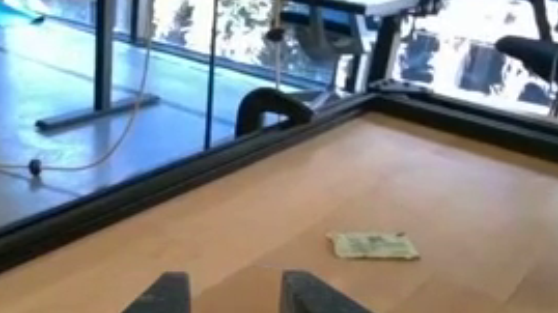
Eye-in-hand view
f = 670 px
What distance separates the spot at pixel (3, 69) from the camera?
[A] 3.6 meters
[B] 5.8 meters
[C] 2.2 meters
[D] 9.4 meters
[A] 3.6 meters

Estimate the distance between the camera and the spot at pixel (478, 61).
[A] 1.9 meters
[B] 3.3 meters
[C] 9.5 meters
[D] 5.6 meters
[B] 3.3 meters

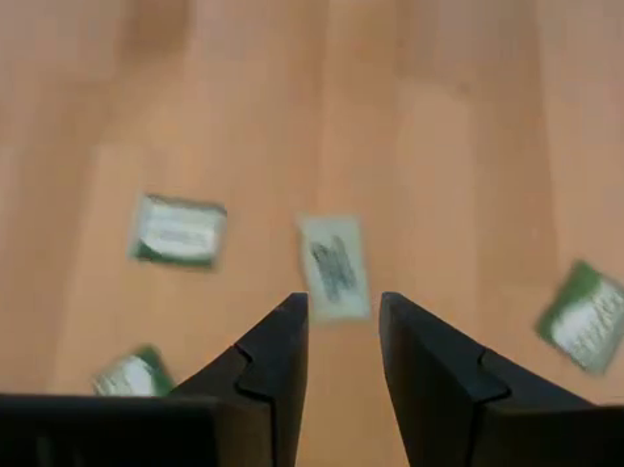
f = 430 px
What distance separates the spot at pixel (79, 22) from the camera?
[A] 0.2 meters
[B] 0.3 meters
[B] 0.3 meters

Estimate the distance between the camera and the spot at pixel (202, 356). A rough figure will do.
0.2 meters

